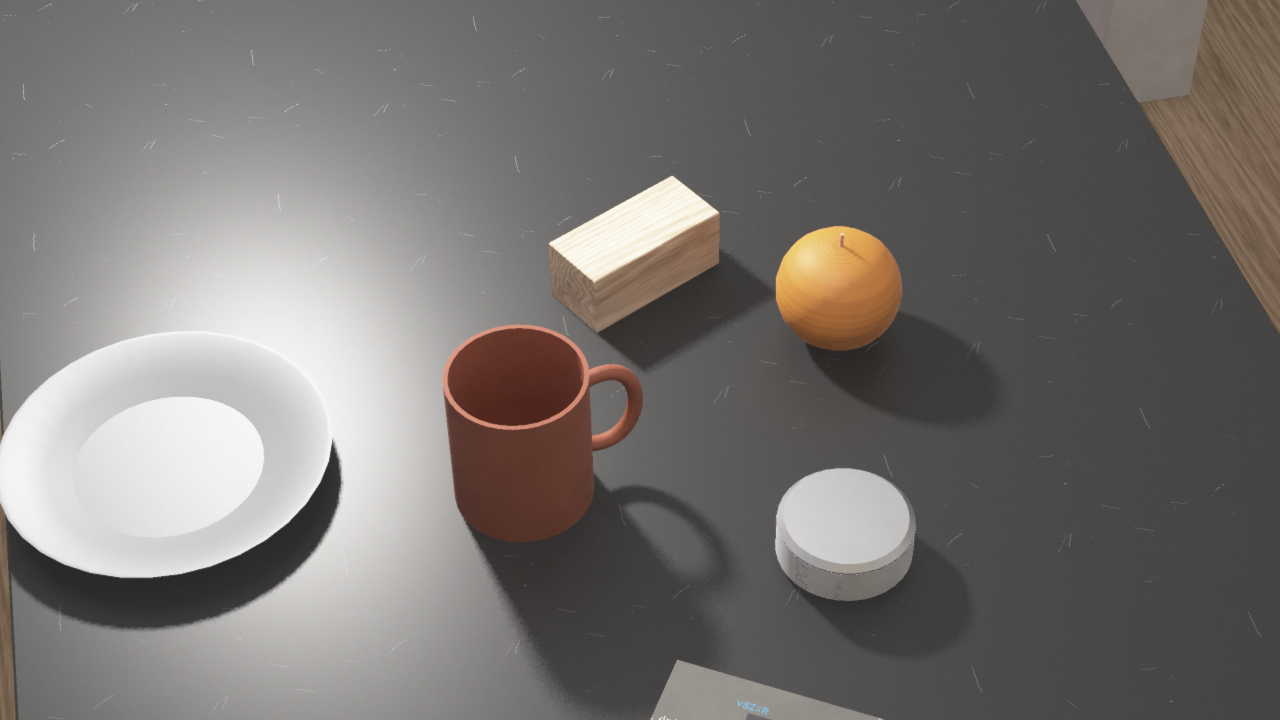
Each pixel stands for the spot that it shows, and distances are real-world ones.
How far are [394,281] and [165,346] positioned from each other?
0.168m

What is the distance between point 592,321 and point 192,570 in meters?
0.330

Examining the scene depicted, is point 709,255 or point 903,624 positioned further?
point 709,255

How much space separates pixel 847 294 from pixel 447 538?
1.000 ft

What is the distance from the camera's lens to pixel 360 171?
66.95 inches

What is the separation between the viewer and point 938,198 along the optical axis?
167.0 cm

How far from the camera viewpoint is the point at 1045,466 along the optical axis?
58.48 inches

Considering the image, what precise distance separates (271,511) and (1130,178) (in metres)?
0.673

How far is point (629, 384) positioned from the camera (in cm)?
143.9

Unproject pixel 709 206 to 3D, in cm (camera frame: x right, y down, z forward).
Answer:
(4.8, -10.6, 159.4)

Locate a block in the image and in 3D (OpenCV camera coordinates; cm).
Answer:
[634,253], at (-0.4, -7.2, 156.2)

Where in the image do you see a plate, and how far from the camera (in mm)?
(164, 454), 1499 mm

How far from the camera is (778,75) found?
177.3cm

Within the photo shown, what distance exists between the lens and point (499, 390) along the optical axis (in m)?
1.470

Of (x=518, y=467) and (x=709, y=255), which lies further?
(x=709, y=255)

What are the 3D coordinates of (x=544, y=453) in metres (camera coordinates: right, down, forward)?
(-0.058, 0.056, 1.394)

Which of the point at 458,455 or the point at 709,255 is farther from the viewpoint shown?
the point at 709,255

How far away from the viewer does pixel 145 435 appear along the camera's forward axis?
1.511m

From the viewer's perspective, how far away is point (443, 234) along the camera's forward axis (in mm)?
1650
